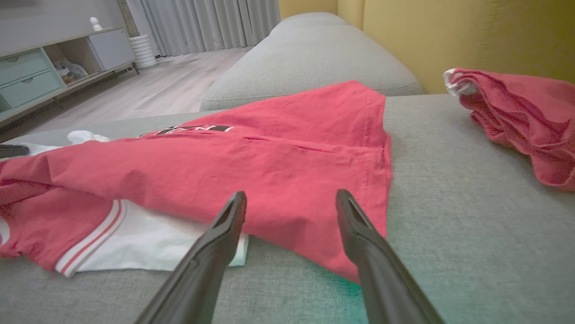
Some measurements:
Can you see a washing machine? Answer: no
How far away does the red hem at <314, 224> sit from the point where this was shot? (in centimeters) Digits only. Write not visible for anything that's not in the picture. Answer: 12.6
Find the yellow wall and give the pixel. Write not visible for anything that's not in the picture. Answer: <449, 36>
